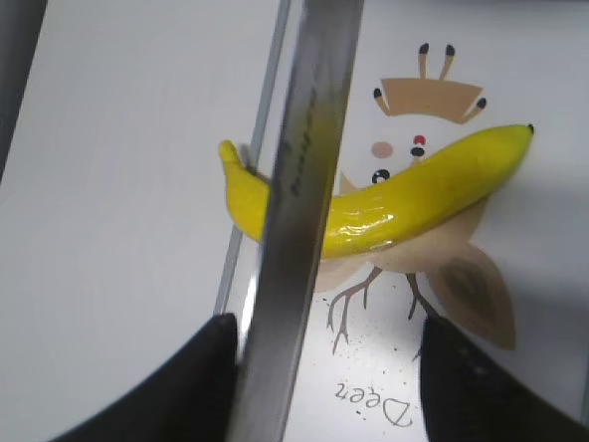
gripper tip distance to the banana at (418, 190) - 15.2 centimetres
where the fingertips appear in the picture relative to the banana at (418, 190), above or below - below
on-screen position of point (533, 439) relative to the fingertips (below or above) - below
